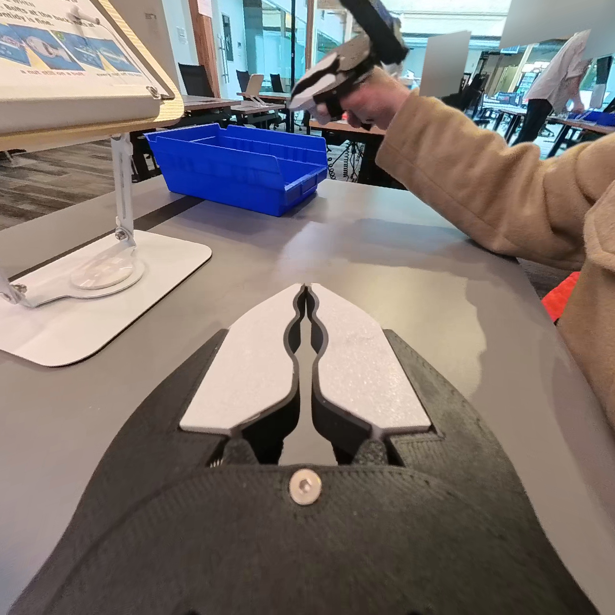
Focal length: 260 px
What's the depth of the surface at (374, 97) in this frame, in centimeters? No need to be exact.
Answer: 40 cm
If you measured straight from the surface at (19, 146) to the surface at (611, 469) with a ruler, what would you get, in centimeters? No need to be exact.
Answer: 48 cm
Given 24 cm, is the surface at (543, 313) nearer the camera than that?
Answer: No
